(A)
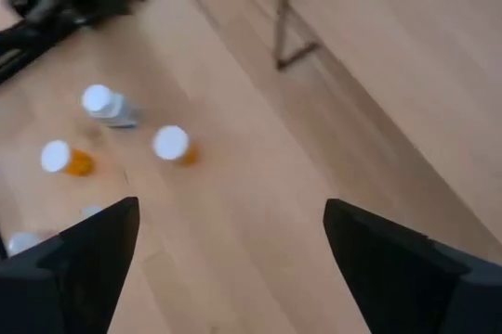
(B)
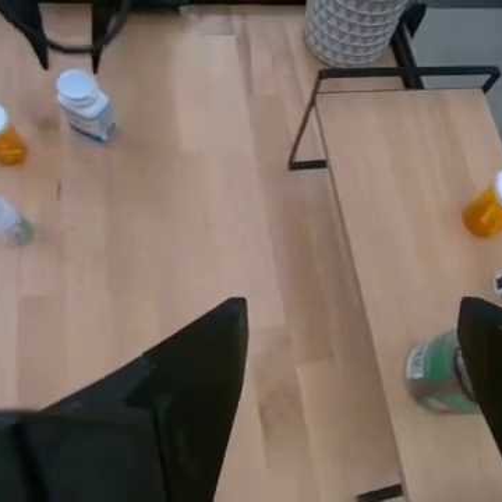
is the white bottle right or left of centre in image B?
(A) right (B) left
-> (B) left
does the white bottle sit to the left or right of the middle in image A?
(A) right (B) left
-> (B) left
